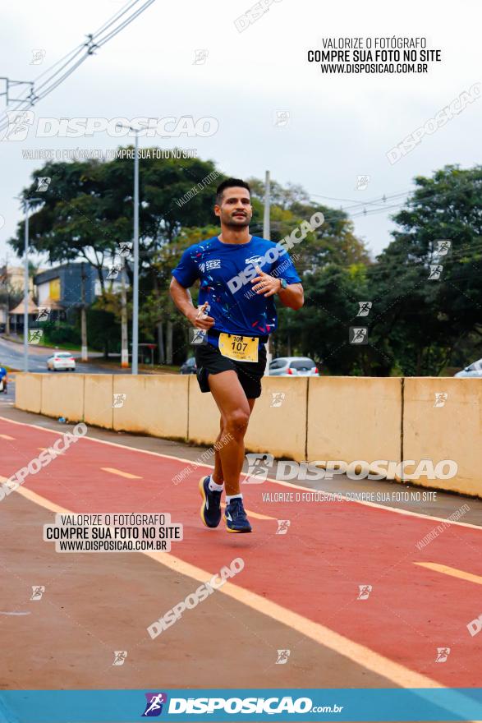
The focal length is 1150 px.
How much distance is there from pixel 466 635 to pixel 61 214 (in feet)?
222

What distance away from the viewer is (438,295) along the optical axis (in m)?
49.0

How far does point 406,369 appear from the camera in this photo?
5853 cm

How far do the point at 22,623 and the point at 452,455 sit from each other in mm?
6768

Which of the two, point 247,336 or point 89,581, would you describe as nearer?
point 89,581

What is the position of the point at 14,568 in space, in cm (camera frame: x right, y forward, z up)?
(-113, 574, -103)

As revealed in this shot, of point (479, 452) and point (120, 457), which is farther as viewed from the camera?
point (120, 457)

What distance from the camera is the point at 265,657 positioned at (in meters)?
4.09

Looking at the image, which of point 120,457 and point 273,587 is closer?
point 273,587

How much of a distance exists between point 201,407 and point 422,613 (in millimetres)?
12768

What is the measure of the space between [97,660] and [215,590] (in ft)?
4.25

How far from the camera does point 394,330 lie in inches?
2082

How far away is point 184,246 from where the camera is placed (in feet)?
216

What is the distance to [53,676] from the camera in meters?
3.79

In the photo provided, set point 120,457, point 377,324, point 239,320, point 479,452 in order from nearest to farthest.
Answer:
point 239,320
point 479,452
point 120,457
point 377,324

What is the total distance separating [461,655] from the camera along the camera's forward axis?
4.20 m

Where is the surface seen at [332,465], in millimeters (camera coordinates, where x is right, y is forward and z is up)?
(1015, 12695, -1146)

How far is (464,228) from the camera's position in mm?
48875

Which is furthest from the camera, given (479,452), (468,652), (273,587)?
(479,452)

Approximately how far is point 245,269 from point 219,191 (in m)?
0.57

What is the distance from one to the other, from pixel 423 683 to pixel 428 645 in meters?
0.55

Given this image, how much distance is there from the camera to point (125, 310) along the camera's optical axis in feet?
233

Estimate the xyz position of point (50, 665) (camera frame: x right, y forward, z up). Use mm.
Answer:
(-648, 3914, -1035)
